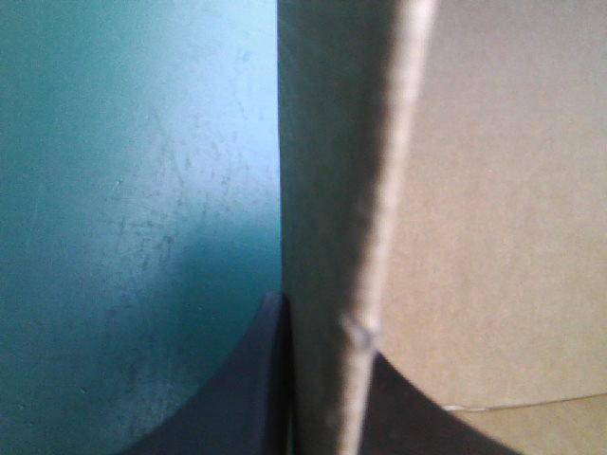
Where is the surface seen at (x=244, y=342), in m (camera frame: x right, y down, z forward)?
(-0.011, 0.027, 0.091)

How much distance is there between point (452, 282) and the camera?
166 millimetres

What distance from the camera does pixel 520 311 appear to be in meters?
0.169

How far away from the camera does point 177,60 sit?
0.316 metres

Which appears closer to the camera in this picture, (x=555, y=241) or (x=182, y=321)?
(x=555, y=241)

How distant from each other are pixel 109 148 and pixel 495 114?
0.226 meters

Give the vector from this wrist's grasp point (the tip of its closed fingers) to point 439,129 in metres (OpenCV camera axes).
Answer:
(0.044, -0.056, 0.035)

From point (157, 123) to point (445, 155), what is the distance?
0.675 ft

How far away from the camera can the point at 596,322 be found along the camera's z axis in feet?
0.571

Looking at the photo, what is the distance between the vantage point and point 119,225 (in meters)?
0.283

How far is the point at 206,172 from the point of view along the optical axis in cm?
30.8

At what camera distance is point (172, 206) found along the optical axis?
296 mm

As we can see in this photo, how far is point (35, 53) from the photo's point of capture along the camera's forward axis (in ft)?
0.938

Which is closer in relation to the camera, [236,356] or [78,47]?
[236,356]

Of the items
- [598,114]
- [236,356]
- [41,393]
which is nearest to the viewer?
[236,356]

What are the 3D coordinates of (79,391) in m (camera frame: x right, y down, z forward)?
(-0.121, 0.102, 0.259)

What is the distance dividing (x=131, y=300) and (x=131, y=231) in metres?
0.041

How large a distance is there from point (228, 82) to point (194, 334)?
0.553ft

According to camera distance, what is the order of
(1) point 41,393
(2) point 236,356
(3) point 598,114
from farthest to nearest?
(1) point 41,393
(3) point 598,114
(2) point 236,356

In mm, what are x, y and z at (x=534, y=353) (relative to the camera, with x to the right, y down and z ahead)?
(86, 55, 174)

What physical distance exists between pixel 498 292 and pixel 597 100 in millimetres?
72

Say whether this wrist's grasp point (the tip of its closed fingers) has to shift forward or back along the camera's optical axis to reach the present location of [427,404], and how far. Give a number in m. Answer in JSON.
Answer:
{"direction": "back", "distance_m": 0.050}

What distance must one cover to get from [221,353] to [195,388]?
2.4 centimetres

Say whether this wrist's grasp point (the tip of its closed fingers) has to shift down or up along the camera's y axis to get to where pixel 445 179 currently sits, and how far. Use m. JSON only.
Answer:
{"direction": "up", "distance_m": 0.040}

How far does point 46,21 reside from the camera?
0.292 metres

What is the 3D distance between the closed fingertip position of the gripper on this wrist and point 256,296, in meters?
0.187

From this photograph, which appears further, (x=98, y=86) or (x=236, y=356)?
(x=98, y=86)
